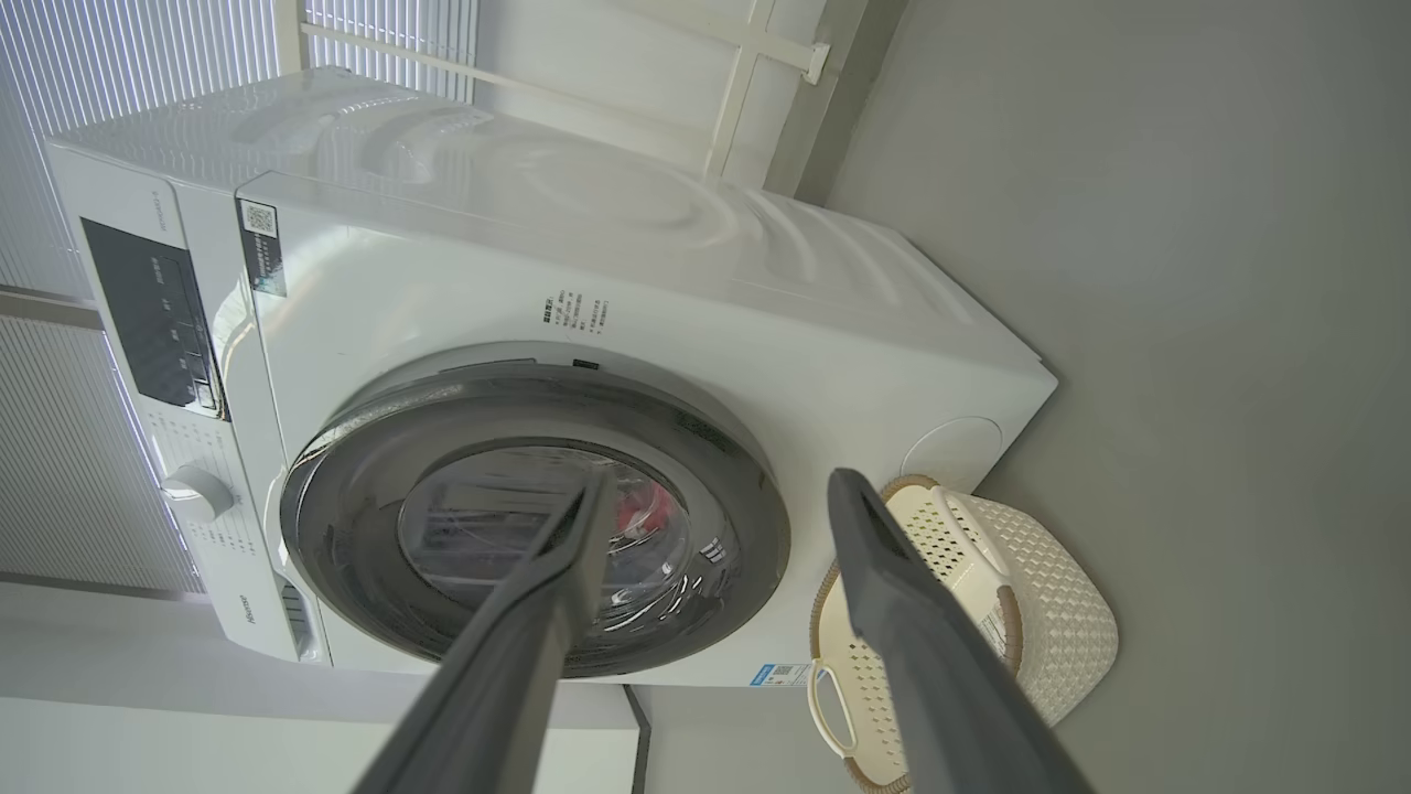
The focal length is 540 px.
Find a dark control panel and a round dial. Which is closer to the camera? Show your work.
Dark control panel: pixel (149, 315), depth: about 39.8 cm
Round dial: pixel (198, 492), depth: about 48.3 cm
Compare the depths: 39.8 < 48.3
Closer: dark control panel
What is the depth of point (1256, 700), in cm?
32.9
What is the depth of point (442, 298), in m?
0.40
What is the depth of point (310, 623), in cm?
63.3
